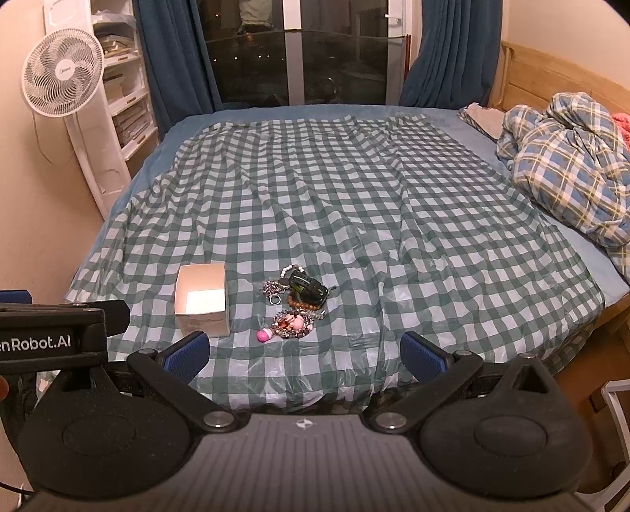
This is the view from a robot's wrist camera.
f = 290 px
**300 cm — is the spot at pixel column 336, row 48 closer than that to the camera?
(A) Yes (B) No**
A

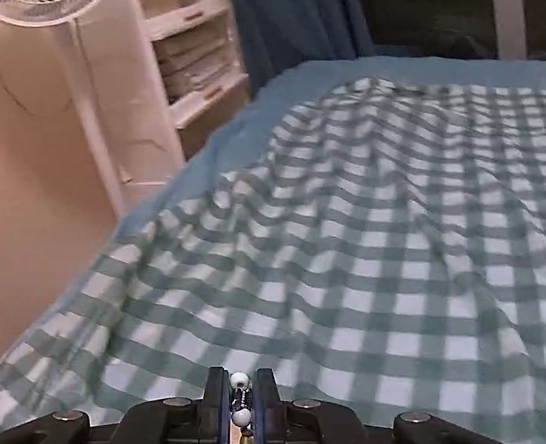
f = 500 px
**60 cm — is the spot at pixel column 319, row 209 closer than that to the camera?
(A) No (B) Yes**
A

